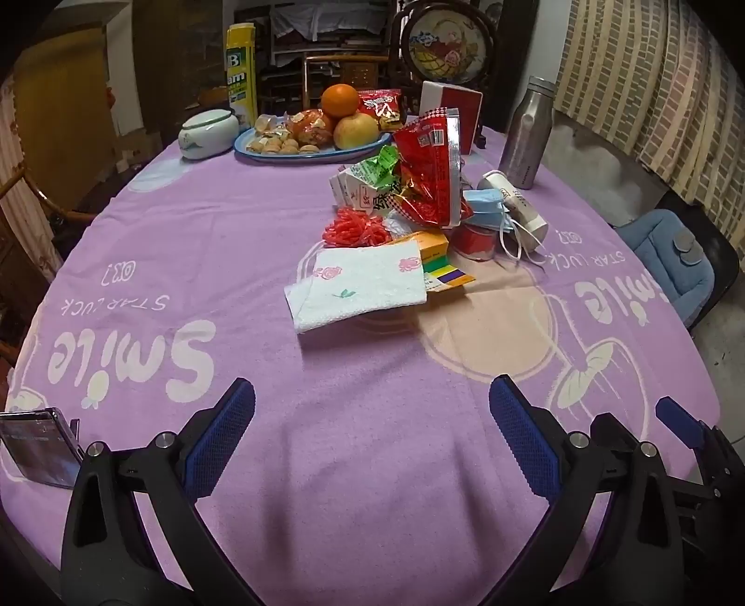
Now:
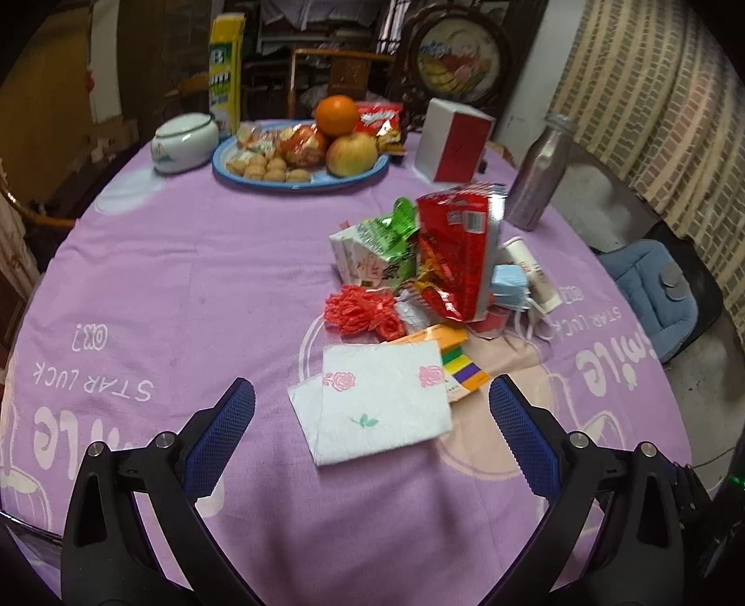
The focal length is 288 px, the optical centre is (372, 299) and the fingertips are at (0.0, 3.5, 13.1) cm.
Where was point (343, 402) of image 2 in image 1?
[328, 285]
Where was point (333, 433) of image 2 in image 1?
[315, 305]
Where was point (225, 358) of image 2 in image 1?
[234, 273]
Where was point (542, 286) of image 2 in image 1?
[524, 209]
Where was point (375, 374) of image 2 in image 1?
[360, 266]
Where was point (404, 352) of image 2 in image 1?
[387, 250]
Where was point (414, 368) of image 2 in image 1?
[395, 260]
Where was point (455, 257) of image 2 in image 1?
[429, 174]
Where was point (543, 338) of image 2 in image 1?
[536, 263]
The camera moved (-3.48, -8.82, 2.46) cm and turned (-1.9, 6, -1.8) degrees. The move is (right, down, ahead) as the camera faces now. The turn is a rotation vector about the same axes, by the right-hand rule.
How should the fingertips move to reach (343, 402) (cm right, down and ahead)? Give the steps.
Match in image 1: (328, 285)
Lens distortion: small
Corrected for the turn = (328, 285) rotated by (1.9, -6, 1.8) degrees = (297, 273)
Disparity in y = 273 − 402 = -129 px
Pixels from centre = 273 − 299 = -26 px
Depth = (focal length × move down − pixels from centre × move ahead) / disparity = (288 × (-8.82) − (-26) × 2.46) / (-129) = (-2540.16 − (-63.96)) / (-129) = -2476.2 / (-129) = 19.2 cm
Right of the camera ≈ -2.1 cm
Down from the camera ≈ 7.3 cm
From the fingertips = (right, down, depth) − fingertips = (-2.1, 7.3, 19.2) − (0.0, 3.5, 13.1) = (-2.1, 3.8, 6.1) cm
Is that point where the fingertips would close? no
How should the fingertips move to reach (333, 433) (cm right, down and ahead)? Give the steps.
Match in image 1: (315, 305)
Lens distortion: too large to triangulate
Depth by eye ≈ 16.6 cm
Right of the camera ≈ -2.5 cm
Down from the camera ≈ 8.4 cm
From the fingertips = (right, down, depth) − fingertips = (-2.5, 8.4, 16.6) − (0.0, 3.5, 13.1) = (-2.5, 4.9, 3.5) cm
Is that point where the fingertips would close? no
